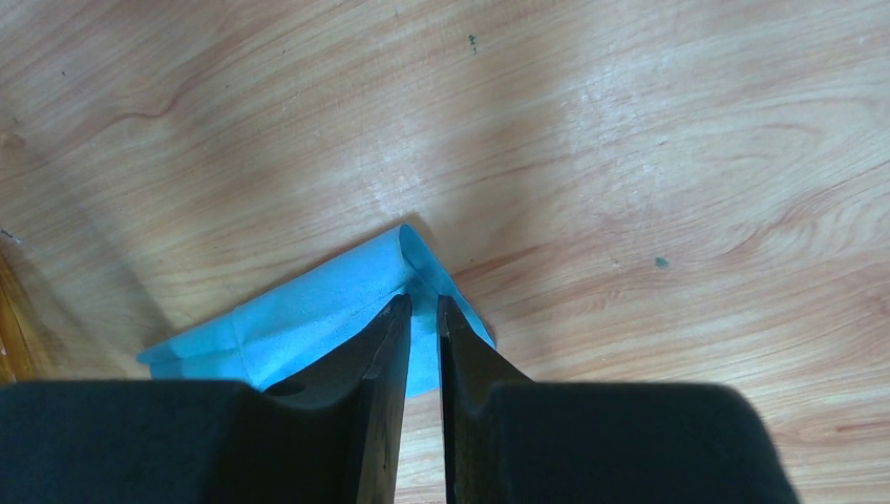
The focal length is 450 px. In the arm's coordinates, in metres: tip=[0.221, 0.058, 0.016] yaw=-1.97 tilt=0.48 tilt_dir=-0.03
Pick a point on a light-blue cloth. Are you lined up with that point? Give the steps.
Light-blue cloth: at (254, 345)
Where the gripper would land: (425, 302)
Gap right in the image ≈ -0.065 m
Gap up in the image ≈ -0.024 m
Image right, in the arm's axes = (cos(yaw), sin(yaw)) = (cos(-1.97), sin(-1.97)) = (-0.389, -0.921)
Image up, in the arm's axes = (-sin(yaw), cos(yaw)) = (0.921, -0.389)
Move = gap right × image right + gap up × image up = -0.065 × (-0.389, -0.921) + (-0.024) × (0.921, -0.389) = (0.003, 0.069) m
Target = tip + move = (0.221, 0.058) + (0.003, 0.069) = (0.224, 0.127) m
Length of the move = √(0.003² + 0.069²) = 0.069 m
Lined up (within 0.02 m)? 0.069 ≥ 0.02, so no
